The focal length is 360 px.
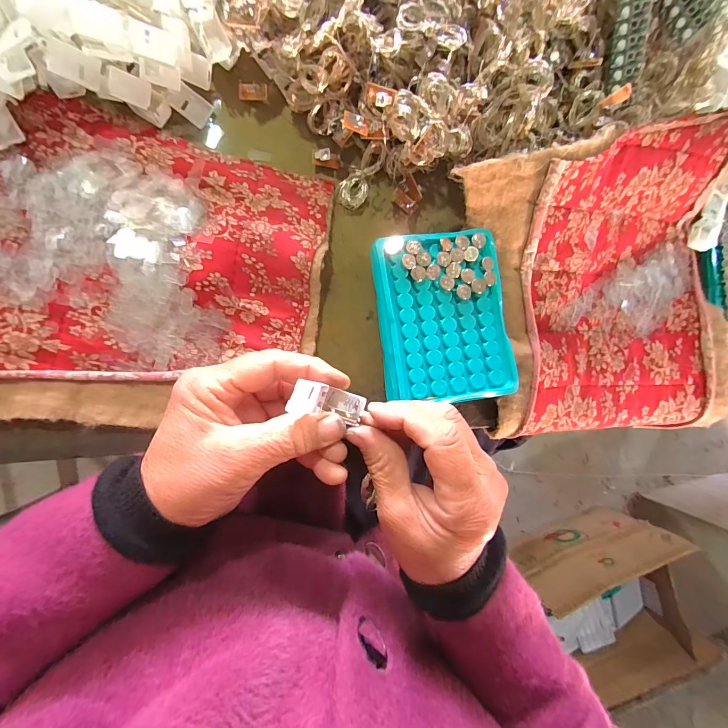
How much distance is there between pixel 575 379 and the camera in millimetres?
307

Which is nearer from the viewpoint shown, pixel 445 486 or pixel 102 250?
pixel 445 486

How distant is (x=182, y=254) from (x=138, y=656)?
243 millimetres

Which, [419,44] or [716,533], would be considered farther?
[716,533]

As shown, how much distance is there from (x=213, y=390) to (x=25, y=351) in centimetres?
15.8

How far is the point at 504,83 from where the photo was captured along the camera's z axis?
0.882 feet

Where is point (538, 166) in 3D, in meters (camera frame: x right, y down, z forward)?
(0.128, -0.145, 0.264)

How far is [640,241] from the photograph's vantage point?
323 mm

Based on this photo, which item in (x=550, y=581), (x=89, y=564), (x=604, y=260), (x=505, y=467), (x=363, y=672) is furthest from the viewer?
(x=505, y=467)

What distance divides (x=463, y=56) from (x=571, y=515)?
3.889 ft

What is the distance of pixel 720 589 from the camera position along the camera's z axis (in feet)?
2.882

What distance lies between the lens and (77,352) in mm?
251

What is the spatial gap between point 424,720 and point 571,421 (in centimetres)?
23.7

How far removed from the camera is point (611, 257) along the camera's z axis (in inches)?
12.63

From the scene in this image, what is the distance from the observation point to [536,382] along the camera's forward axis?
0.292 m

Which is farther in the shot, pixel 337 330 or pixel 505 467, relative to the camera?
pixel 505 467

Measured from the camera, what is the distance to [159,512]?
0.589ft

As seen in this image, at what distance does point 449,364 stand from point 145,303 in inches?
8.91

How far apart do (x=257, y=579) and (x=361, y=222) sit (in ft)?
0.903

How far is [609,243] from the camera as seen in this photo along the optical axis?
0.315 meters

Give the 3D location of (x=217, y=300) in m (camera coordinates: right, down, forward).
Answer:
(-0.108, -0.047, 0.265)

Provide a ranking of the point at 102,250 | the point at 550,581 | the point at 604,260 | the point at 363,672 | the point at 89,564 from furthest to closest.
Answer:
1. the point at 550,581
2. the point at 604,260
3. the point at 102,250
4. the point at 363,672
5. the point at 89,564

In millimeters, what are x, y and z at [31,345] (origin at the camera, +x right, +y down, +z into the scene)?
(-228, -13, 246)
